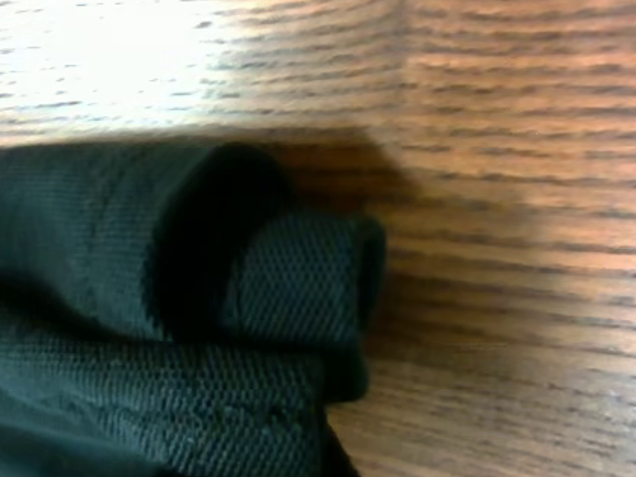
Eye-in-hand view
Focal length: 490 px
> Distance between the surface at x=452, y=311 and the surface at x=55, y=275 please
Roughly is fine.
6 cm
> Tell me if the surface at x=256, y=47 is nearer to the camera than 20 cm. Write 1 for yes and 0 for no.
1
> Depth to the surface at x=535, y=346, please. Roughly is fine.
8 cm
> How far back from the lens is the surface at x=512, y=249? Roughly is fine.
7 cm
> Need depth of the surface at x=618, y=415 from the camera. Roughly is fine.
8 cm
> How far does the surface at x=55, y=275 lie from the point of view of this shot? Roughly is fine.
8 cm
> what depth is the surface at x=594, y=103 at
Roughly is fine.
6 cm
